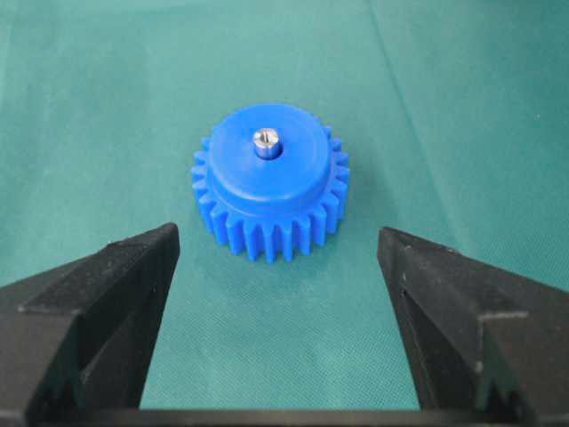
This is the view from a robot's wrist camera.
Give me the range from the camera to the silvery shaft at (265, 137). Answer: 28 cm.
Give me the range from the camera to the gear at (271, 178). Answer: 27 cm.
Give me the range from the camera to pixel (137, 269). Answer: 12 cm.
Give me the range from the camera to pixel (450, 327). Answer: 11 cm.
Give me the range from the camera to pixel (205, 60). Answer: 37 cm.
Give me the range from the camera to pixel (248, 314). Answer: 28 cm.
